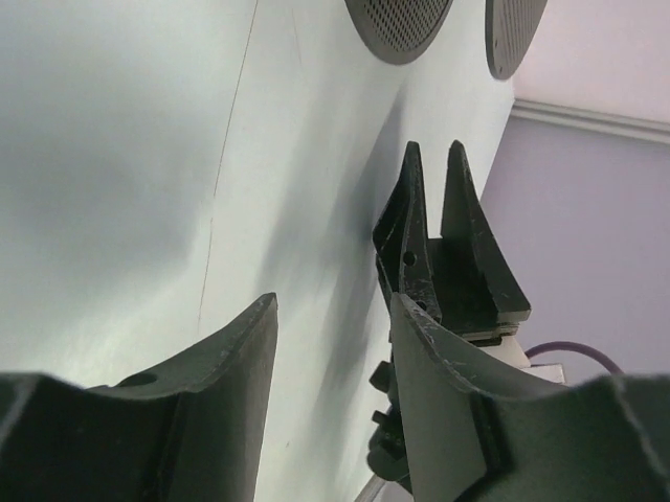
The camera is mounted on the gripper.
Q: If you stretched a string from the surface at (208, 343) straight to the surface at (369, 346), how long would it be? Roughly is fine.
A: 32 centimeters
Q: the surface at (333, 324) further from lens than the surface at (205, 341)
True or false?
A: True
Q: Report the depth value at the surface at (483, 329). Roughly is fine.
A: 25 centimeters
Q: i need the depth for the surface at (424, 117)
Roughly is fine.
A: 33 centimeters
Q: The surface at (369, 346) vs the surface at (208, 343): is the first one nearer the camera? True or false?
A: False
Q: Camera-to-surface at (261, 324) range? Roughly is fine.
A: 11 centimeters
Q: So how far is the surface at (261, 324) from the surface at (424, 117)? Roughly is fine.
A: 26 centimeters
Q: What's the 3D distance the surface at (333, 324) to the surface at (483, 329)? Roughly is fine.
A: 10 centimeters
